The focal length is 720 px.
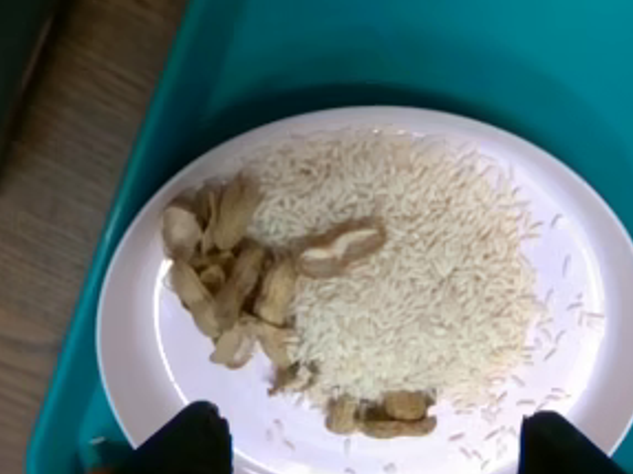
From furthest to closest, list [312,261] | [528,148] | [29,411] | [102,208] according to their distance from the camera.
[29,411] > [102,208] > [312,261] > [528,148]

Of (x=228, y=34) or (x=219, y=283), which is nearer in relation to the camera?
(x=228, y=34)

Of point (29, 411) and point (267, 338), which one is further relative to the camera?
point (29, 411)

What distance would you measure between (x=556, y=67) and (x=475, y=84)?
0.025m

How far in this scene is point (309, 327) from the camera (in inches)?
9.38

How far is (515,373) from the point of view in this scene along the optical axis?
0.838 feet

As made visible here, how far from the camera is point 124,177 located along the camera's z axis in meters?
0.221

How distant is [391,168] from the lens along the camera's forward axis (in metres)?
0.219

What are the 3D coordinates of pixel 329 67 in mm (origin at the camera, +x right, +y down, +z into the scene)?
(4, -51, 215)

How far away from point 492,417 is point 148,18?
0.184 meters

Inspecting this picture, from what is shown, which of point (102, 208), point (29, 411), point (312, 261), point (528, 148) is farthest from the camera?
point (29, 411)

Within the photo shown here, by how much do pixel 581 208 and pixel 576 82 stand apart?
3.9cm

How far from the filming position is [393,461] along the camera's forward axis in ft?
0.933

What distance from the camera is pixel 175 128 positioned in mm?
219

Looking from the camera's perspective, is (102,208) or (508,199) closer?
(508,199)

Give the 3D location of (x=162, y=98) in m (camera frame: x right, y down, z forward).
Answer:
(-0.044, -0.040, 0.206)

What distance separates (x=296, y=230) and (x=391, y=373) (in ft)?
0.207

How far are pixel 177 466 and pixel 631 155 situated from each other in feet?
0.627

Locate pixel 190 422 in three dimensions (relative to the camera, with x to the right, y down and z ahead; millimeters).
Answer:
(-15, 22, 88)

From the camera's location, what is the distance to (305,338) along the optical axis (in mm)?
242

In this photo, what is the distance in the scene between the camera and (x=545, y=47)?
0.678ft

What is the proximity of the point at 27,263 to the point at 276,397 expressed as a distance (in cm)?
10.0

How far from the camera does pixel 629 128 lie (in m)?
0.217
